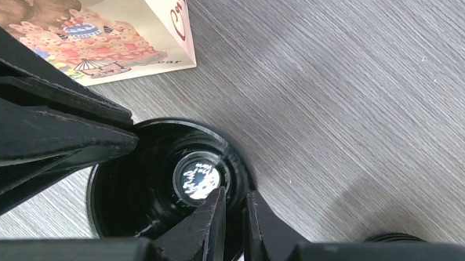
The lateral correction needed for the teddy-bear printed bag @ x=104, y=27 is to the left.
The teddy-bear printed bag @ x=104, y=27 lies ahead of the gripper tips, along the gripper axis, by 9.5 cm.
